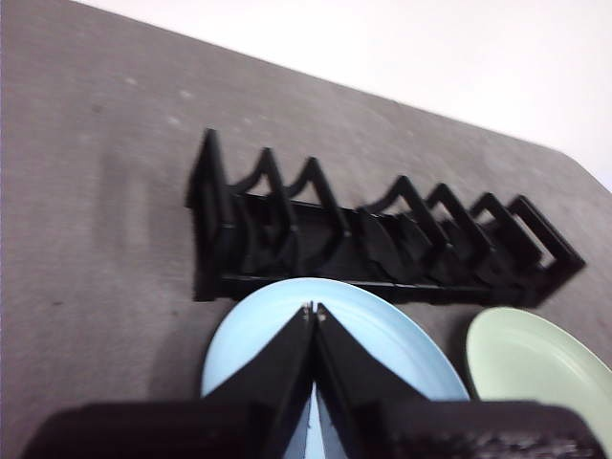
From the camera, pixel 346,77 is more distant than pixel 388,177 by 0.21m.
The direct distance between pixel 502,72 and pixel 576,26 works out to 0.16m.
Seen from the camera, pixel 576,26 lies at a depth of 0.87m.
Measured from the camera, pixel 502,72 is 0.91m away.
The z-distance from the camera to pixel 217,169 is 0.33m.
From where the picture was taken, pixel 267,421 is about 0.07m away.
The distance between the camera and pixel 181,301 comes out to 0.33m.
The segment joining pixel 267,421 and pixel 181,301 has a length of 0.28m.
